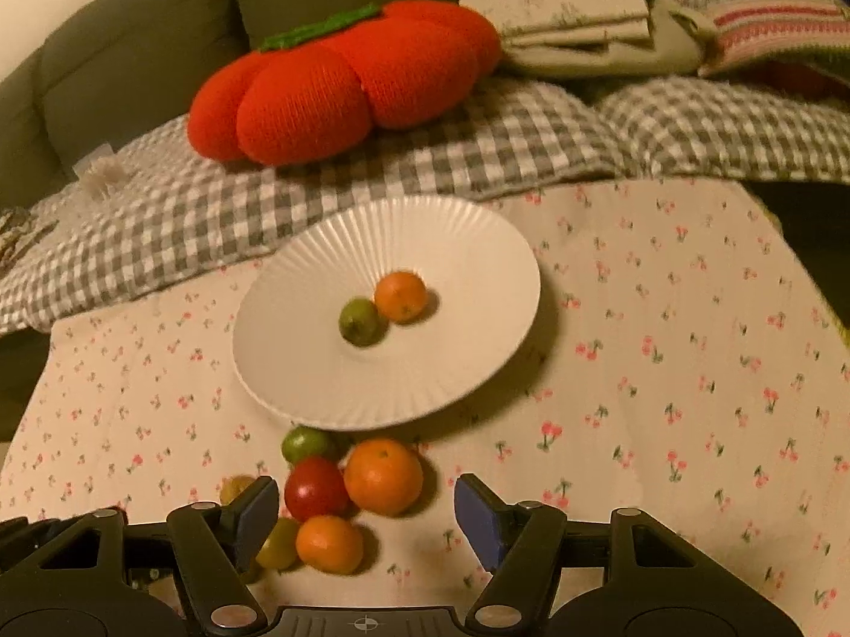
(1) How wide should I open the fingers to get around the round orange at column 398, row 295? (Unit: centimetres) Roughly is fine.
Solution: Approx. 4 centimetres.
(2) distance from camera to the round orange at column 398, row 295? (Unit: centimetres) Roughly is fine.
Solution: Approx. 29 centimetres.
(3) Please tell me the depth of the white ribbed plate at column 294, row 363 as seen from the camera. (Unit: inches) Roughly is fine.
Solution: Approx. 12 inches.
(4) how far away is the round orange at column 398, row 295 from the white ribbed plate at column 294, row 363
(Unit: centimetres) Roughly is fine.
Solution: Approx. 8 centimetres.
